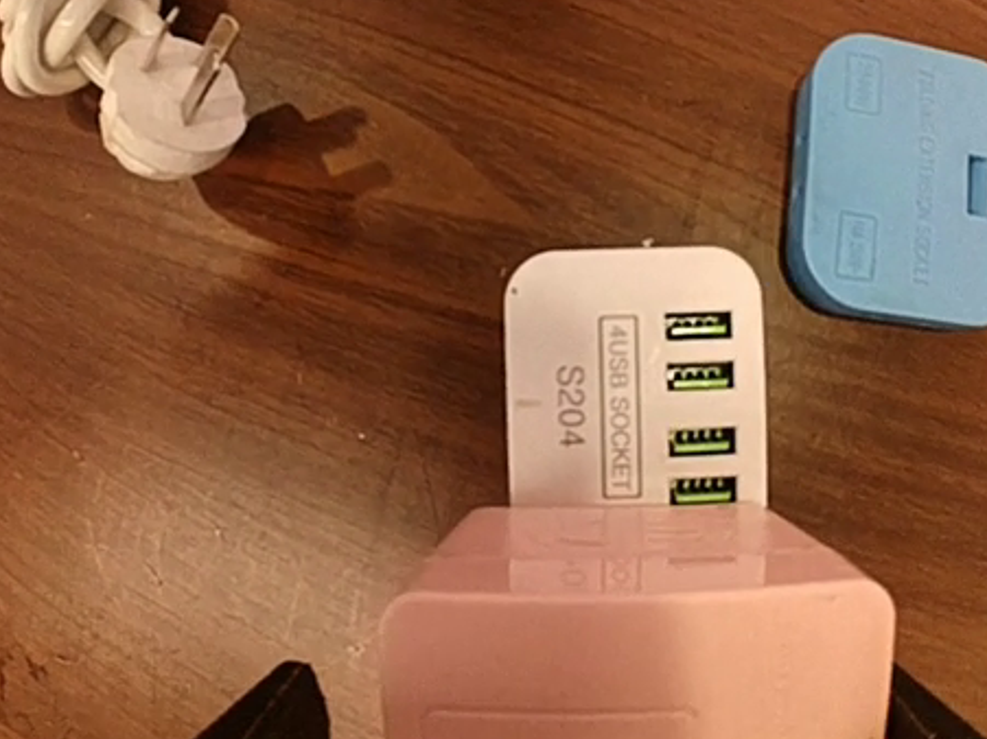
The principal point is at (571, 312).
1. What move, in centimetres along the camera axes (x forward, y left, z up), would bring the gripper's fingertips exactly to the white power strip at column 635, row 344?
(4.5, -1.0, 4.9)
